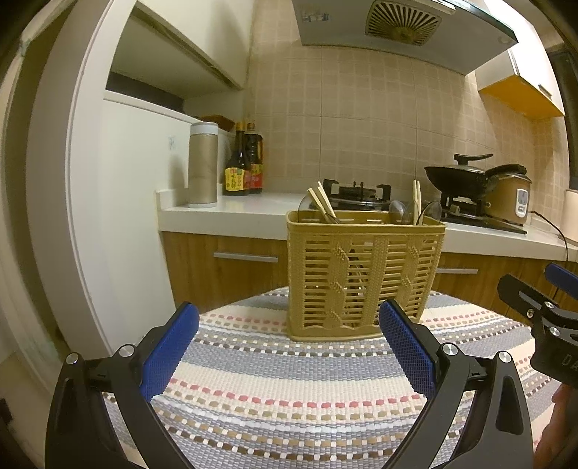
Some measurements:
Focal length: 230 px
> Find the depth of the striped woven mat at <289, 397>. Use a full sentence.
The depth at the striped woven mat at <289, 397> is 166 mm.
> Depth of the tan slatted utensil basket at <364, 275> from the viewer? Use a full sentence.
The tan slatted utensil basket at <364, 275> appears at a camera distance of 216 mm.
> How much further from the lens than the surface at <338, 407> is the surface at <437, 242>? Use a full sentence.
Along the optical axis, the surface at <437, 242> is offset behind the surface at <338, 407> by 59 mm.
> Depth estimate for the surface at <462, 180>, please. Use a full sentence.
The camera is separated from the surface at <462, 180> by 541 mm.
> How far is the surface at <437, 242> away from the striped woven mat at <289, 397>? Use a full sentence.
As the crow flies, the surface at <437, 242> to the striped woven mat at <289, 397> is 218 mm.
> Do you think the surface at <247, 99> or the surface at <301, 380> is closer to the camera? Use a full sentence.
Of the surface at <247, 99> and the surface at <301, 380>, the shallower in depth is the surface at <301, 380>.
